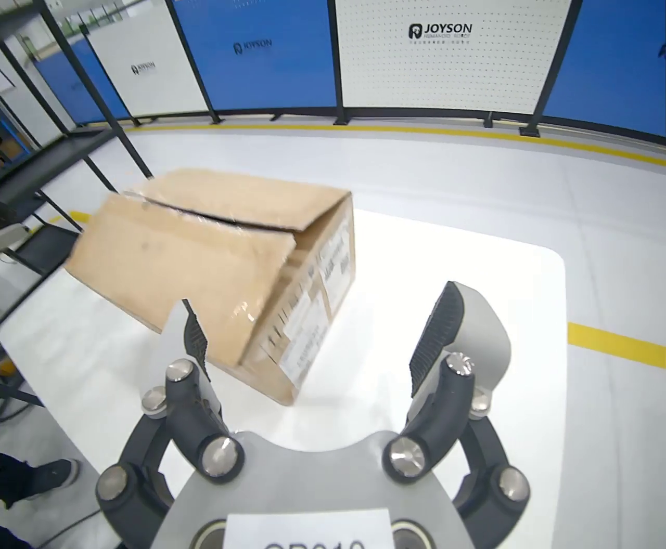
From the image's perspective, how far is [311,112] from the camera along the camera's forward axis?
2346 mm

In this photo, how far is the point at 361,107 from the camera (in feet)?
7.06

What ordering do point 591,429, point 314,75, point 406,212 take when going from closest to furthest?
point 591,429 → point 406,212 → point 314,75

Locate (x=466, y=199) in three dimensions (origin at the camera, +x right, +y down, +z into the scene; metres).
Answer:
(0.801, -0.438, 1.389)

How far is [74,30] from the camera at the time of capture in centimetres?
218.1

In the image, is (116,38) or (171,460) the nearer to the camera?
(171,460)

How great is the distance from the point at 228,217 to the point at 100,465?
1.184ft

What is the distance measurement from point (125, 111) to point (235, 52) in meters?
1.91

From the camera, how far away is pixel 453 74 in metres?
1.69

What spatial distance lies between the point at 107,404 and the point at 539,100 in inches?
102.80

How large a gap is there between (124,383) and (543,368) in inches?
23.05

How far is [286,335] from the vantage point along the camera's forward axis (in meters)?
0.26

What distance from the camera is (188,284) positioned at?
252mm

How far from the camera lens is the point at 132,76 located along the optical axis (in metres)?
2.55

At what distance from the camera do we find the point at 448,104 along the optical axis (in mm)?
1857

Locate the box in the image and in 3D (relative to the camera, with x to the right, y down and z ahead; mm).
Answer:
(208, 260), at (-120, -16, 259)

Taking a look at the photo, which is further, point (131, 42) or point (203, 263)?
point (131, 42)

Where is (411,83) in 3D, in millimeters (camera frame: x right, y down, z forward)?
(676, -1507, 1856)
